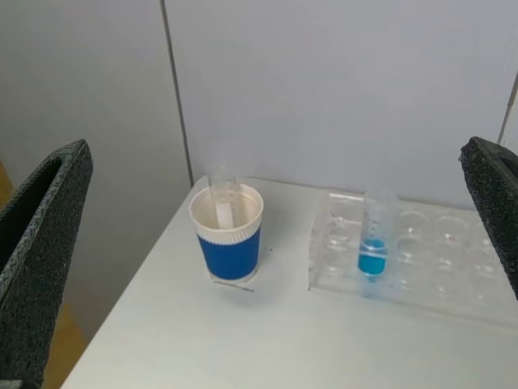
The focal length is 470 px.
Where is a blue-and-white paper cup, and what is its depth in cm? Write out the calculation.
Location: (228, 244)
Edge pixels: (196, 232), (259, 232)
Apparent span = 259 - 196 = 63 px
Real span ≈ 6.8 cm
Depth = focal length * real span / apparent span = 470 * 6.8 / 63 = 50.7 cm
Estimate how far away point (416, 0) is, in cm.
48.3
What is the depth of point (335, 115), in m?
0.594
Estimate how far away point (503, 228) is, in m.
0.105
